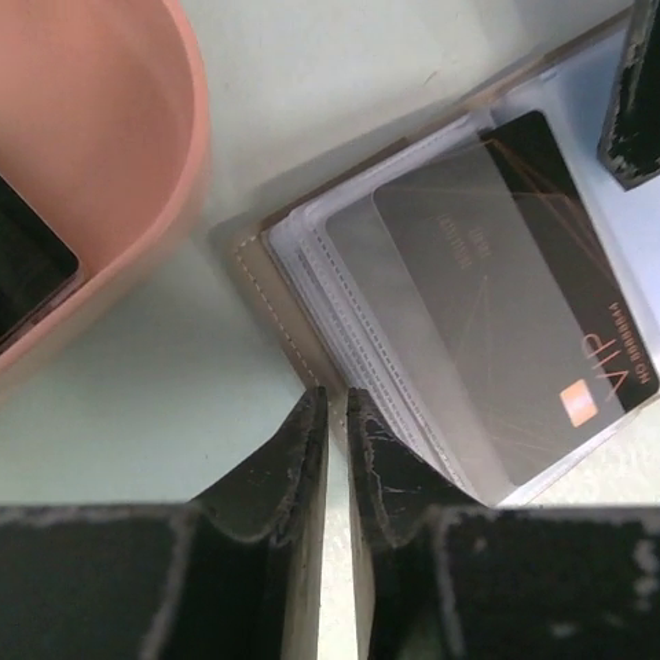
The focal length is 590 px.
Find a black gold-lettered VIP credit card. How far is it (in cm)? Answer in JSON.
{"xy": [487, 220], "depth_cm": 14.9}
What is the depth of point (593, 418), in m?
0.158
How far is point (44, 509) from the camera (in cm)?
3.4
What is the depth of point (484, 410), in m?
0.150
